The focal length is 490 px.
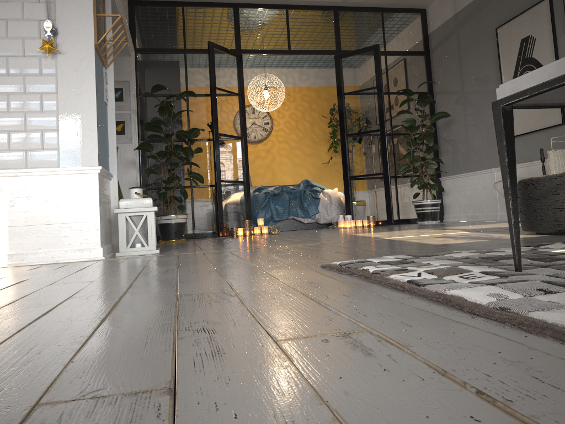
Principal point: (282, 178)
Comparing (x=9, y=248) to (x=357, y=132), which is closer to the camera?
(x=9, y=248)

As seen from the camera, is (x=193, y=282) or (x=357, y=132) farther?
(x=357, y=132)

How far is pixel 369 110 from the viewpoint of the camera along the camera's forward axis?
247 inches

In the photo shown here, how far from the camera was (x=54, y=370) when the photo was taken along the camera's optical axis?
2.32 ft

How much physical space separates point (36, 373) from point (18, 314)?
0.58 meters

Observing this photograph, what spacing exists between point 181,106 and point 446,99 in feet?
11.4

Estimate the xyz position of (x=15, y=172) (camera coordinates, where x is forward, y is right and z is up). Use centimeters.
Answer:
(303, -166, 4)

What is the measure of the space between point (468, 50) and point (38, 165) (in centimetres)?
500

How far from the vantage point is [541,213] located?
109 inches

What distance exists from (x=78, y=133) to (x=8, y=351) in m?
2.51

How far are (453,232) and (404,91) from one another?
2.97 metres

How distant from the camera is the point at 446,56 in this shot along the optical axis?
644 cm

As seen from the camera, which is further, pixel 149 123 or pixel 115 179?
pixel 149 123

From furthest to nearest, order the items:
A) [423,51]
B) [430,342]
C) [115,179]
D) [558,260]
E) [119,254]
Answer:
[423,51], [115,179], [119,254], [558,260], [430,342]

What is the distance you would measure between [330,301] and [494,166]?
5.05m

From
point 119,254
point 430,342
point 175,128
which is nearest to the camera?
point 430,342

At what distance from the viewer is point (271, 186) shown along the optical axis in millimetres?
8833

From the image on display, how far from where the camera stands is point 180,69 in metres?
6.12

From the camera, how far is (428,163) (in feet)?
19.7

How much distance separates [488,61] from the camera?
5600 millimetres

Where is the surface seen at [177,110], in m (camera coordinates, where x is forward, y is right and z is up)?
(6.07, -1.31, 0.85)

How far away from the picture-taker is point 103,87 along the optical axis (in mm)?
3583

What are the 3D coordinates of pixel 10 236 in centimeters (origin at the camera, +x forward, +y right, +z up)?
(302, -168, -35)
